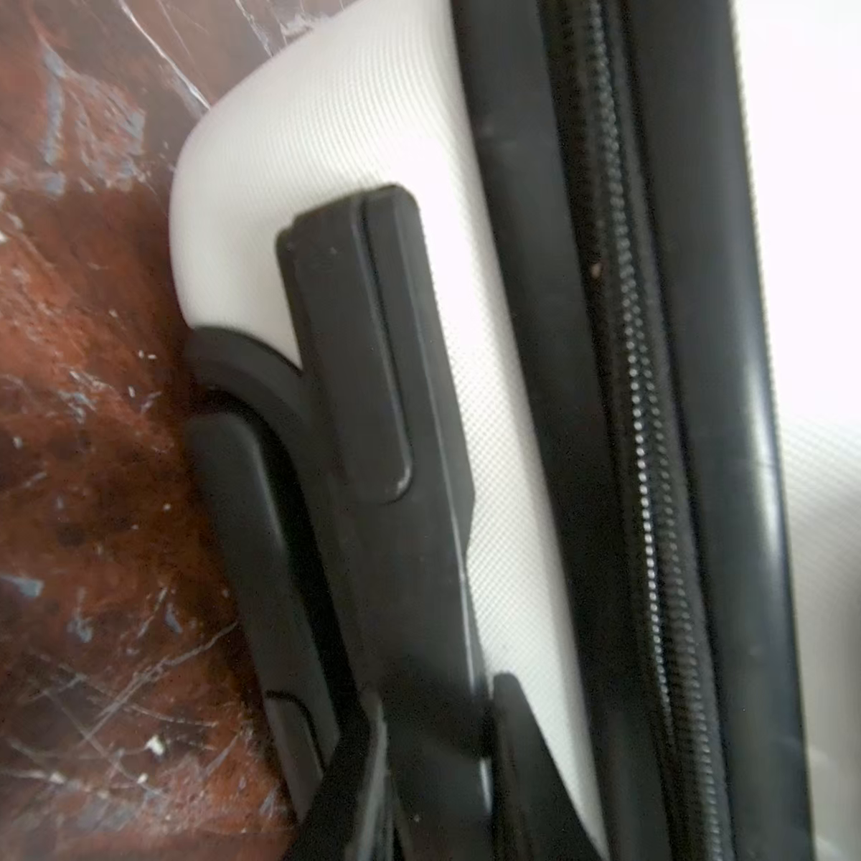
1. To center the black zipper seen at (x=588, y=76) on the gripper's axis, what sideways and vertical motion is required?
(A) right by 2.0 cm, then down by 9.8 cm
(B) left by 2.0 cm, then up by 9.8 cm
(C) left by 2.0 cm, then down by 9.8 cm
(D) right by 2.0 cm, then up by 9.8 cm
(D)
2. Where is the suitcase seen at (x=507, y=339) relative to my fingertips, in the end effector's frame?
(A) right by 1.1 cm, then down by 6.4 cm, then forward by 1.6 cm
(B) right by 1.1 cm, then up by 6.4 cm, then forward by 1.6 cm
(B)
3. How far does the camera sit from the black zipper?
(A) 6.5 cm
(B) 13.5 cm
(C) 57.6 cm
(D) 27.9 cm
(A)
